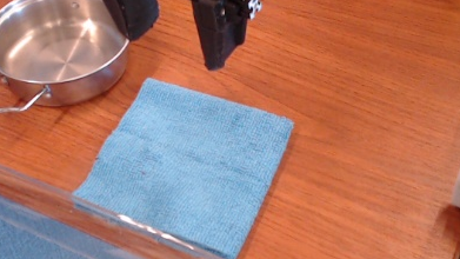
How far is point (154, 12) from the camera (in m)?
0.40
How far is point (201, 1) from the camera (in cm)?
32.7
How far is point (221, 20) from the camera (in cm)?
33.0
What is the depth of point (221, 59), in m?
0.35
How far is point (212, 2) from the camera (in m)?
0.32
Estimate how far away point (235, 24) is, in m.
0.36
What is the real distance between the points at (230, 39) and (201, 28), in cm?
2.5
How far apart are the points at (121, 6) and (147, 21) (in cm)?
2.6
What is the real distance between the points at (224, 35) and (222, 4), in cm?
1.8
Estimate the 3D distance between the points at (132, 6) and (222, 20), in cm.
6.9
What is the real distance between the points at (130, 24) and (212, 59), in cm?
5.6
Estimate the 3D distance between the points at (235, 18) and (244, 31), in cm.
2.3
